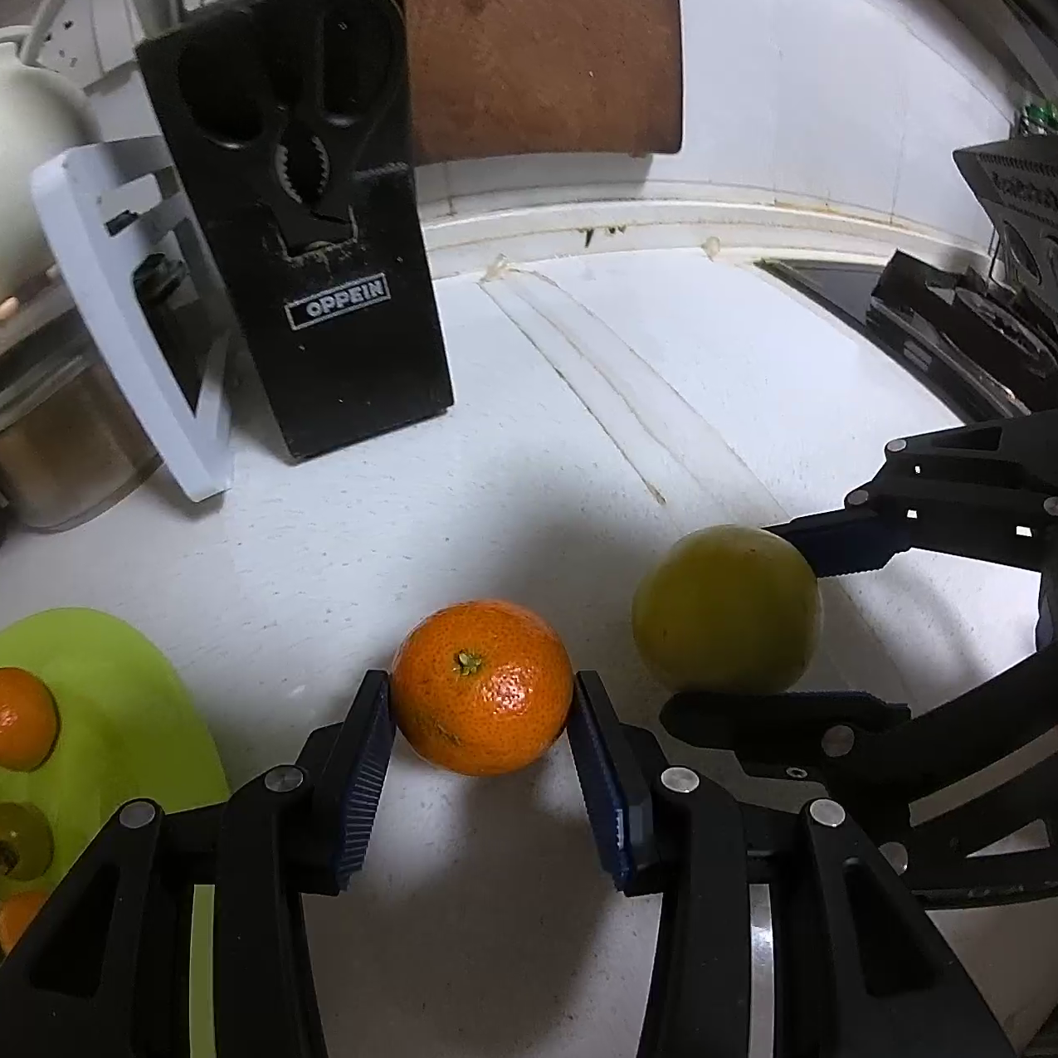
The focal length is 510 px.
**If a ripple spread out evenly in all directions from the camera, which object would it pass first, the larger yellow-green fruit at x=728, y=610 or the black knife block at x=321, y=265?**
The larger yellow-green fruit.

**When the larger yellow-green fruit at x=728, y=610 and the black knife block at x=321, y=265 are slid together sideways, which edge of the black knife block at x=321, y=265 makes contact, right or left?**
Right.

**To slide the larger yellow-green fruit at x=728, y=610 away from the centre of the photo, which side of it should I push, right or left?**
Left.

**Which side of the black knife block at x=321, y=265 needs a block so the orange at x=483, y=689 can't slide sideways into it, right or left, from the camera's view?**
Right.

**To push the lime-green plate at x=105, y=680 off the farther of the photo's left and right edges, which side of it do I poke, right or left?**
Left.

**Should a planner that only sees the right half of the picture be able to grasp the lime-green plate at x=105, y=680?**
No.

